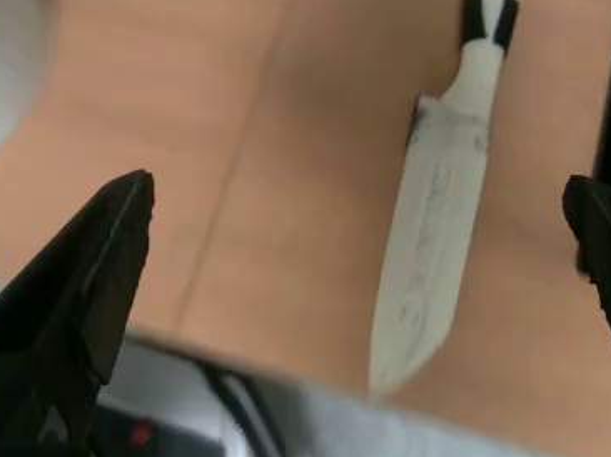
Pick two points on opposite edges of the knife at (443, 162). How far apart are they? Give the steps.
True size ≈ 4.6 cm
Endpoints: (406, 155), (484, 171)
Size in the image = √((484 - 406)² + (171 - 155)²) = 80 px
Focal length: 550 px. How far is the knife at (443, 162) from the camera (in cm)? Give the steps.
Distance = focal length · true size / size in the image = 550 · 4.6 / 80 = 31.6 cm
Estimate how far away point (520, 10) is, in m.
0.356
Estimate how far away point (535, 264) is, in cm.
31.9
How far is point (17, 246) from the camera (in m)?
0.321
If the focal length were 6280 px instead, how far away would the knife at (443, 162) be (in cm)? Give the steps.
Distance = focal length · true size / size in the image = 6280 · 4.6 / 80 = 361.1 cm
